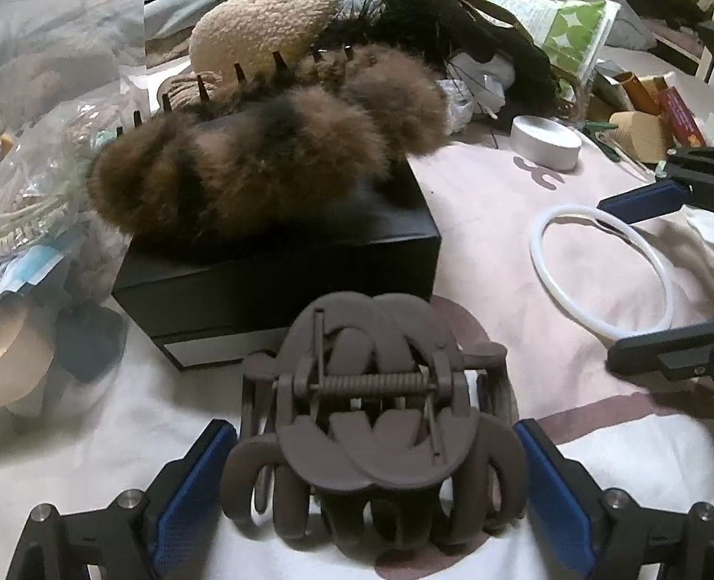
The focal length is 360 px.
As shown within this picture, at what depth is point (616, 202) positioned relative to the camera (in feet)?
0.499

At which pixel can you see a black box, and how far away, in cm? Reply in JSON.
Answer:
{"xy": [280, 271], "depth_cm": 9.0}

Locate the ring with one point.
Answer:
(600, 271)

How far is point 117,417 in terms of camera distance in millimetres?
106

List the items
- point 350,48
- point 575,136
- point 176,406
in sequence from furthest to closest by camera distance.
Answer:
point 575,136
point 350,48
point 176,406

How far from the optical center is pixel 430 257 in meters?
0.093

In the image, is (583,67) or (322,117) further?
(583,67)

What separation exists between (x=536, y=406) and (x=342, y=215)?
0.085m

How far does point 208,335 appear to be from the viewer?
0.349ft

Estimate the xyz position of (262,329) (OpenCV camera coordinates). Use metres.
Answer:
(-0.029, 0.012, 0.107)

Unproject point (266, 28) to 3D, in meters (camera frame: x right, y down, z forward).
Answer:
(-0.071, -0.205, 0.217)

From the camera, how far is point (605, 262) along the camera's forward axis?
0.141 meters

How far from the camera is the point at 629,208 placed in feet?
0.486

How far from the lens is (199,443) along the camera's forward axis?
87mm

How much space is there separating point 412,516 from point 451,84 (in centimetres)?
22.7

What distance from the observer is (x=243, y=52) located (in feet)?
0.765

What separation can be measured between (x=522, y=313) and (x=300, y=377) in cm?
8.9

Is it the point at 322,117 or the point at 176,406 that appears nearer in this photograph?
the point at 322,117

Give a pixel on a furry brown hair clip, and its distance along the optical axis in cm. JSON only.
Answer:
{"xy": [257, 159], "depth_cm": 7.2}

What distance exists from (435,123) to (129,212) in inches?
3.45
